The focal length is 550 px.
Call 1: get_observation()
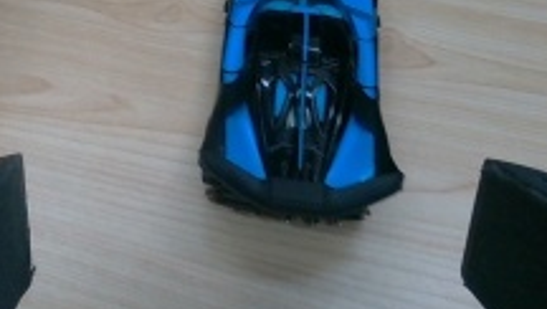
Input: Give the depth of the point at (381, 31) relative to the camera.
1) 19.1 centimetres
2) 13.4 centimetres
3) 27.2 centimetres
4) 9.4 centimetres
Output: 3)
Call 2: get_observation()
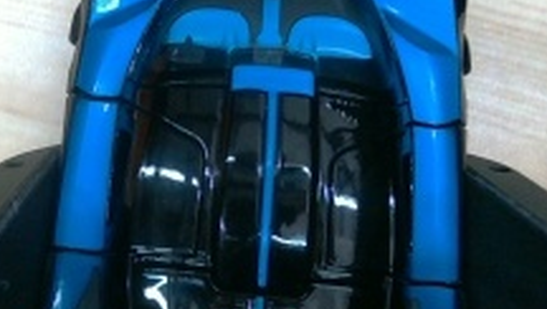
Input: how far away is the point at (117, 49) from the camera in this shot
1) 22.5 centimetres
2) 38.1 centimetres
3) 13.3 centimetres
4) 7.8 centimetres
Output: 4)
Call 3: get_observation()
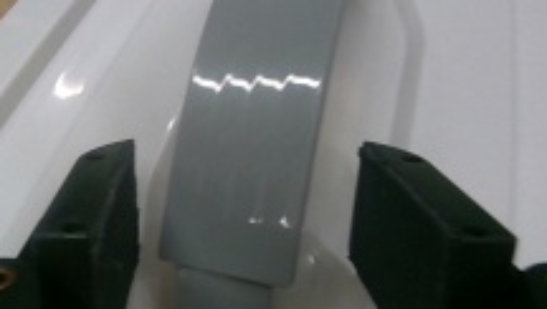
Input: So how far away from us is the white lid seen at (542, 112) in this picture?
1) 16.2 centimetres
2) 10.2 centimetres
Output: 1)
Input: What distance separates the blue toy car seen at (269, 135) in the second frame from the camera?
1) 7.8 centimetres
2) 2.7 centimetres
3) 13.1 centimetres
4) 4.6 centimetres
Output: 1)
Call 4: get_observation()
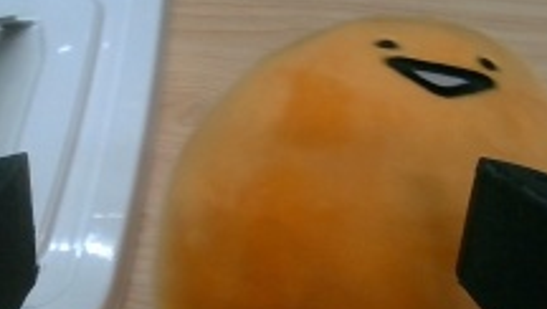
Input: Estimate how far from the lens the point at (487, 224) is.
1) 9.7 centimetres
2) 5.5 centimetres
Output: 1)
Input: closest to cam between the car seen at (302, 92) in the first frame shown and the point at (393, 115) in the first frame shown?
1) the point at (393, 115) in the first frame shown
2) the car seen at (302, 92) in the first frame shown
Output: 2)
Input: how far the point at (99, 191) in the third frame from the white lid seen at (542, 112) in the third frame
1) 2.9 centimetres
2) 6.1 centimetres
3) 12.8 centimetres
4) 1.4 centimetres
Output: 3)
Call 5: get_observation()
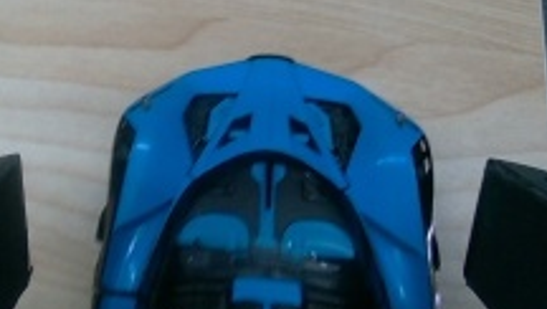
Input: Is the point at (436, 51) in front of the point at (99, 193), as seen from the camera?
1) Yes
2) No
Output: 2)
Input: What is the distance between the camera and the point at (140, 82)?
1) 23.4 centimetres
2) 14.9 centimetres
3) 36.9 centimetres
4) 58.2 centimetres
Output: 2)
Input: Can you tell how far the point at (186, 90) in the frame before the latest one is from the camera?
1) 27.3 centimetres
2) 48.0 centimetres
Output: 1)
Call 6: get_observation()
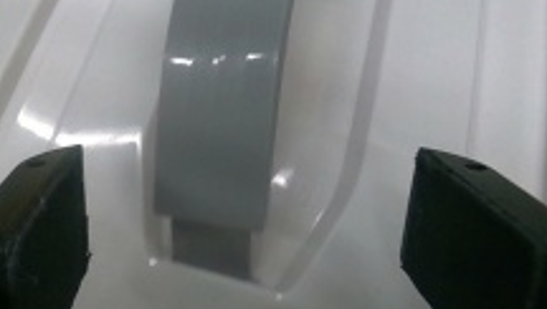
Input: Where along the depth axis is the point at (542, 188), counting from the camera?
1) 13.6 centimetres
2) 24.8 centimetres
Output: 1)
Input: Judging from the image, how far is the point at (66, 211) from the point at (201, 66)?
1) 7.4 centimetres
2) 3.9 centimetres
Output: 2)
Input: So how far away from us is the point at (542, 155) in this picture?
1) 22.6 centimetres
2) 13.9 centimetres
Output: 2)
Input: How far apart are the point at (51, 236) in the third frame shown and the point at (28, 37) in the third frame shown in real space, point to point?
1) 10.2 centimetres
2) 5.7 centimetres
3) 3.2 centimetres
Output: 1)
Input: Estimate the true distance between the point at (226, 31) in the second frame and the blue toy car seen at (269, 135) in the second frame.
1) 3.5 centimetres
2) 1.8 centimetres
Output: 2)
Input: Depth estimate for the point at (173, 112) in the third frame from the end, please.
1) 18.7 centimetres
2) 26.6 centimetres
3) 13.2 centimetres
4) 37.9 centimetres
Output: 2)
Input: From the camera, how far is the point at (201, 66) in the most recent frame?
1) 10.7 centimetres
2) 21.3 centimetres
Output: 1)
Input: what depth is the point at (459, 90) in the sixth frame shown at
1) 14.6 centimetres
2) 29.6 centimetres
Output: 1)
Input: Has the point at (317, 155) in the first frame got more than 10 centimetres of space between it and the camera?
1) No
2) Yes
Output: 2)
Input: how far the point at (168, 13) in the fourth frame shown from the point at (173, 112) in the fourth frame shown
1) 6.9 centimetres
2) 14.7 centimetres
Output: 1)
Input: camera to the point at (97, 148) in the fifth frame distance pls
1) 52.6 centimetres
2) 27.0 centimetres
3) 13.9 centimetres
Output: 3)
